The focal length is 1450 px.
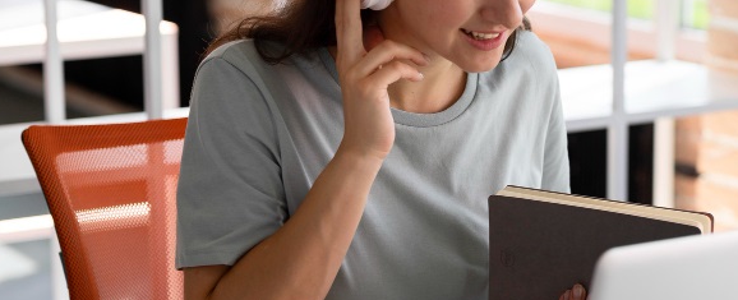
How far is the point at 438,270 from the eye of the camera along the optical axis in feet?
5.24

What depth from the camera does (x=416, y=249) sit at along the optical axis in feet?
5.24

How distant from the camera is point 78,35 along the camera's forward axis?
10.9 feet

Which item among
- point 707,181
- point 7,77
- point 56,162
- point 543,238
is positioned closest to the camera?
point 543,238

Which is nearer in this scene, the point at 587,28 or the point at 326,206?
the point at 326,206

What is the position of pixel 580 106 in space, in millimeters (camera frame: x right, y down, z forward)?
(407, -84, 2780)

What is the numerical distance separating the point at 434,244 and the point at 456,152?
0.11m

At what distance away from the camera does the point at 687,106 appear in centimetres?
274

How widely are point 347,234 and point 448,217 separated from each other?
7.8 inches

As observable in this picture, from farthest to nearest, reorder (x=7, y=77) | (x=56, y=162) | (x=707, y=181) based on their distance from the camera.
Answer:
(x=7, y=77) → (x=707, y=181) → (x=56, y=162)

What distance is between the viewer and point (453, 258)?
5.28 feet

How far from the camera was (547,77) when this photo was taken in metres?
1.80

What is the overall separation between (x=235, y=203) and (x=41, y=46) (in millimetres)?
1964

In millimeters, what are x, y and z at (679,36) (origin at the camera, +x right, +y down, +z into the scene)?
(700, -256, 3246)

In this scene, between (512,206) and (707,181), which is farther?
(707,181)

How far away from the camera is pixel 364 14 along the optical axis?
1650 mm

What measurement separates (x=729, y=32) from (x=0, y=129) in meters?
1.49

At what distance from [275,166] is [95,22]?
2.06 meters

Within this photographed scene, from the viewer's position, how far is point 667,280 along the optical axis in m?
1.07

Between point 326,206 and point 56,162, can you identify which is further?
point 56,162

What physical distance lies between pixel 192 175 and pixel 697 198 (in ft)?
6.00

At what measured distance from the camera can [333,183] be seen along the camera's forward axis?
1.44 metres

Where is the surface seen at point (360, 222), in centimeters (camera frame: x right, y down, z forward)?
(-1, 8, 158)
